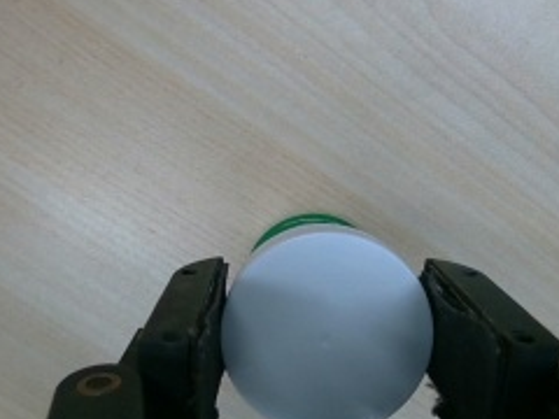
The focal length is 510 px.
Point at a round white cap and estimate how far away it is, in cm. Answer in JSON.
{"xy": [327, 336], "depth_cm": 8.7}
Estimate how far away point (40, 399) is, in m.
0.159
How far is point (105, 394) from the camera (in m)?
0.066
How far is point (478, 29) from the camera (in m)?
0.135
